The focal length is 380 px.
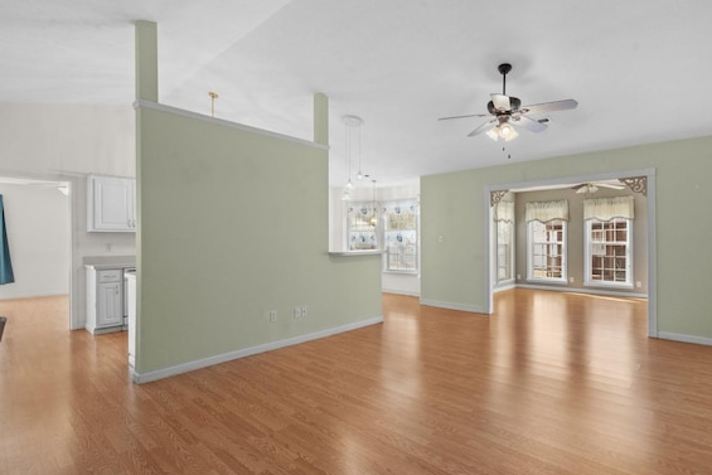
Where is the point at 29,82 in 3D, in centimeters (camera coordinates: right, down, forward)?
(-357, -170, 432)

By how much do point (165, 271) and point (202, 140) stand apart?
1249mm

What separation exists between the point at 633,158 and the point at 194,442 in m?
5.82

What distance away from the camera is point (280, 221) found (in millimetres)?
4300

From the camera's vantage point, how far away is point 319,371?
11.7 feet

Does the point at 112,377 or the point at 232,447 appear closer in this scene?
the point at 232,447

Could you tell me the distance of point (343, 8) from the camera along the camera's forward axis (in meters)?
2.83

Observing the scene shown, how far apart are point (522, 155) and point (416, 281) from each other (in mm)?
3709

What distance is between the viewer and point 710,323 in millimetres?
4413

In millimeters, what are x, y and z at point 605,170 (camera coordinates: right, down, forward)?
(3471, -928, 5206)

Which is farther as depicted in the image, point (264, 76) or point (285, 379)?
point (264, 76)

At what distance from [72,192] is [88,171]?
358 millimetres

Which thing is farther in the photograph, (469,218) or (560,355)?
(469,218)

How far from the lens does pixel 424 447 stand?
2.22 meters

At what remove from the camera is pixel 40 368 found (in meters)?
3.69

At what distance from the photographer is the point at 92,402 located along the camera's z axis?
2917 millimetres

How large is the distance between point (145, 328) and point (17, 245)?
672 centimetres

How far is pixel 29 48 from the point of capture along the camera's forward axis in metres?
3.48

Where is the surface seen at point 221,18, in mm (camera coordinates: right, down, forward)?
(-1086, -1773, 3135)

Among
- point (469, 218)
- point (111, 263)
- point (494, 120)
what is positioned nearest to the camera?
point (494, 120)

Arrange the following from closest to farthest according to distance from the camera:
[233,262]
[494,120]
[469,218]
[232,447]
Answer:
[232,447]
[494,120]
[233,262]
[469,218]

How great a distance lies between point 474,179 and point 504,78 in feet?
11.3

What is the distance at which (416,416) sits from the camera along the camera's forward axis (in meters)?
2.62
